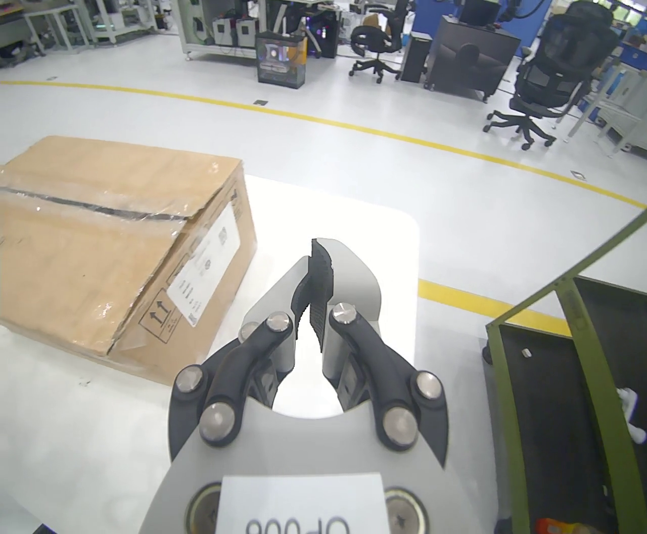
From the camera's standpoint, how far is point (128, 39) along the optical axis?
323.7 centimetres

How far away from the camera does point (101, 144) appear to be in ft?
0.94

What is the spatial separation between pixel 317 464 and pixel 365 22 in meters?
3.86

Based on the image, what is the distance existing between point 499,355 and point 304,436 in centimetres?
96.4

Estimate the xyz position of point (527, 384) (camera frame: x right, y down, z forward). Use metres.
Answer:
(0.652, 0.390, 0.697)

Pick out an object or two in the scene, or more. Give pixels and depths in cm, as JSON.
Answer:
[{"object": "brown cardboard box", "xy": [106, 233], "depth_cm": 21.7}, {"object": "green-framed cart", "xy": [571, 384], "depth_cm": 70.2}]

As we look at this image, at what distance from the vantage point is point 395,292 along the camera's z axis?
37.0 centimetres

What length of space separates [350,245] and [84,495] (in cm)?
44.5

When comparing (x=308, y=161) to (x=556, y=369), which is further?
(x=308, y=161)

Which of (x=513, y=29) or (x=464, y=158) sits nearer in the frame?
(x=464, y=158)

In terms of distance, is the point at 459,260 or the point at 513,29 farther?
the point at 513,29

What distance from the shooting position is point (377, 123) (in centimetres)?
205.8

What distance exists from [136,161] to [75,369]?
27.0 cm

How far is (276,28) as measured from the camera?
2319 mm

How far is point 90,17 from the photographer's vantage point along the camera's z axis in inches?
112.28

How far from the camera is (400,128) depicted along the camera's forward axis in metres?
2.03

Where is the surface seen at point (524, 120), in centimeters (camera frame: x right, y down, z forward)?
(185.0, -123.1, 198.9)

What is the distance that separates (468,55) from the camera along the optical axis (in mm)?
2260
